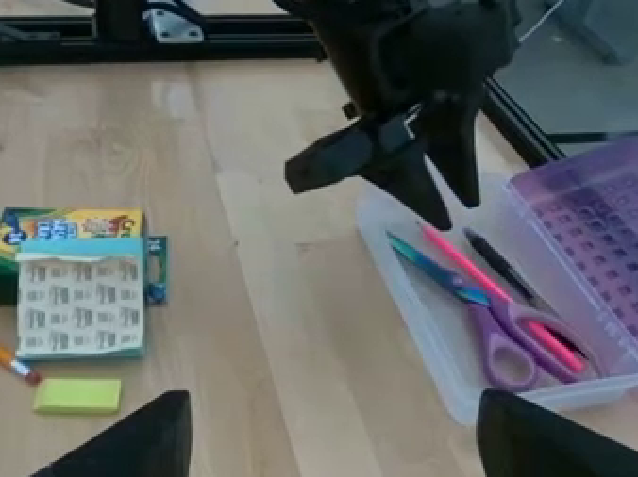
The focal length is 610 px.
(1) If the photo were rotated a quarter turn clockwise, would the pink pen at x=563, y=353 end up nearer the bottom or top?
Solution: bottom
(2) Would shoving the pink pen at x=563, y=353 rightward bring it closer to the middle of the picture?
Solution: no
